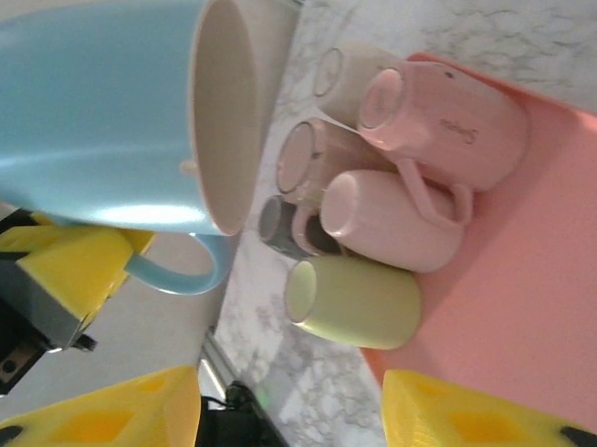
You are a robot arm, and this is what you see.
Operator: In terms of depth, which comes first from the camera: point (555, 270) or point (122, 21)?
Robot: Point (122, 21), I think.
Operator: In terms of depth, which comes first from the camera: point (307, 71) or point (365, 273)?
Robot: Point (365, 273), I think.
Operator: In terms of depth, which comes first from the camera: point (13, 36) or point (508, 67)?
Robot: Point (13, 36), I think.
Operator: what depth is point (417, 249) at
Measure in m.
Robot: Somewhere near 0.324 m.
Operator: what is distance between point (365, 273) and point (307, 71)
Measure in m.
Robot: Just about 0.478 m.
